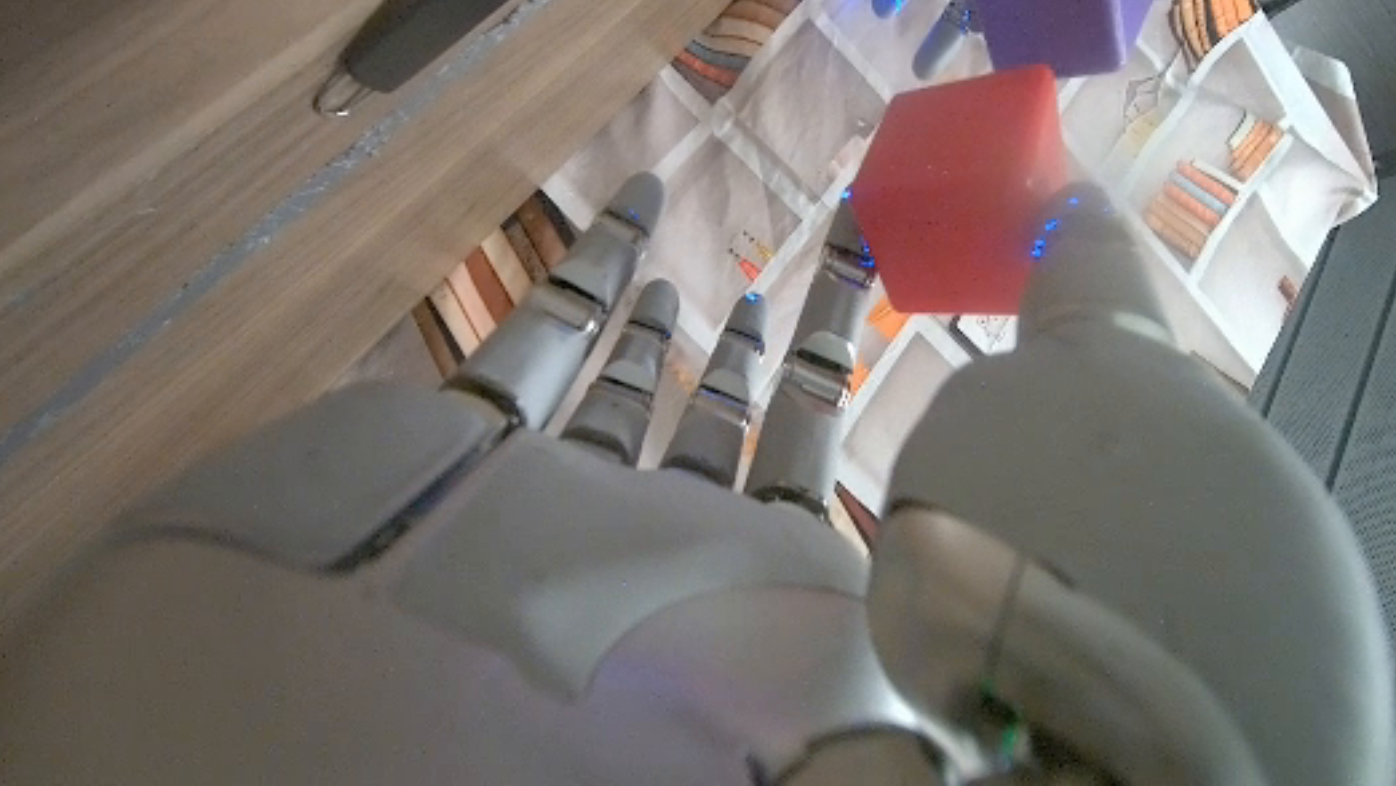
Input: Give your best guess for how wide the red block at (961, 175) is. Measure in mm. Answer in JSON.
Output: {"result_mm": 41}
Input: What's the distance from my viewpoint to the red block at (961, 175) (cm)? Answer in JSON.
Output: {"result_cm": 12.3}
